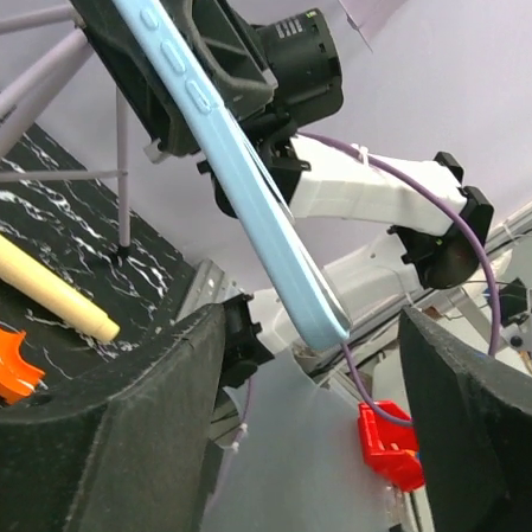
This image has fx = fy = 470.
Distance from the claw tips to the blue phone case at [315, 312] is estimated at 0.021 meters.
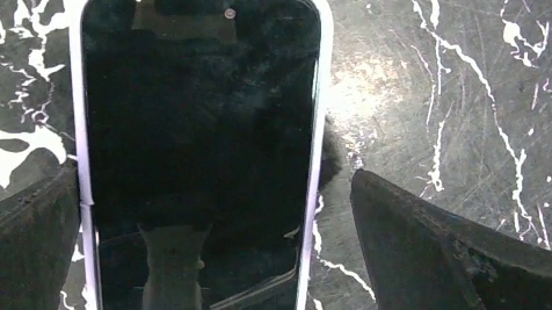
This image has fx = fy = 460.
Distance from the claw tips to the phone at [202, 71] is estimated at 0.037 meters.
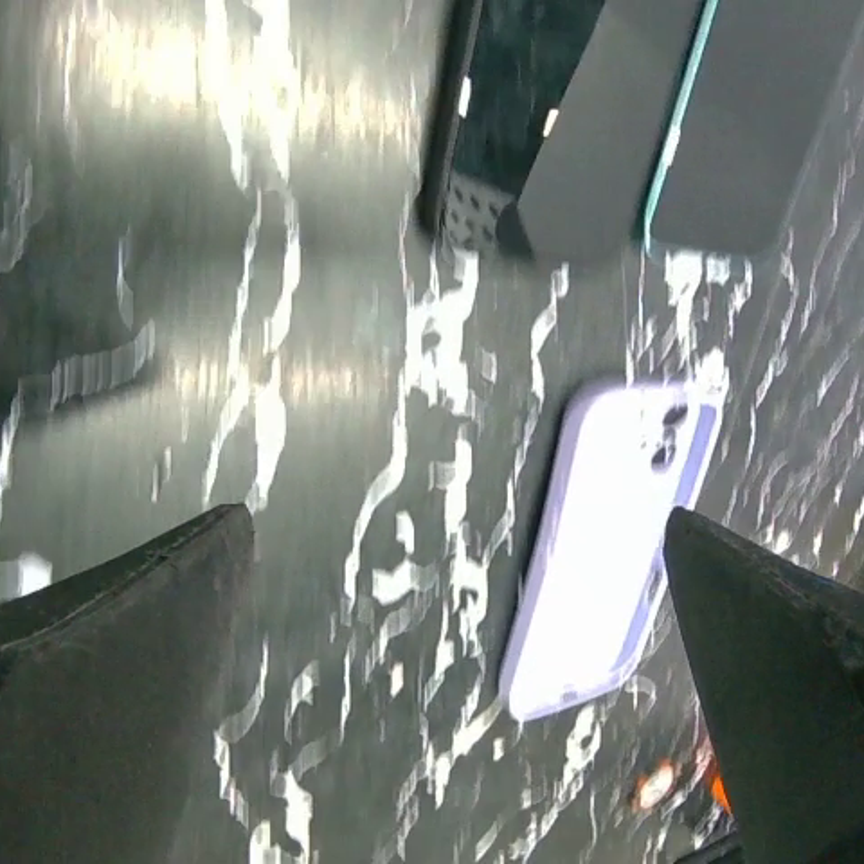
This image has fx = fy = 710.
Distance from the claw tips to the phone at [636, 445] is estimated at 0.141 meters.
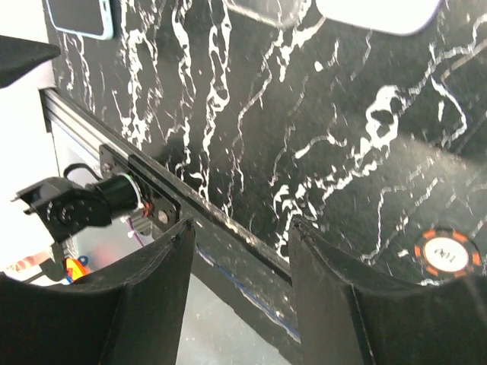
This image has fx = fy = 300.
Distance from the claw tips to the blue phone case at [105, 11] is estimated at 0.347 meters.
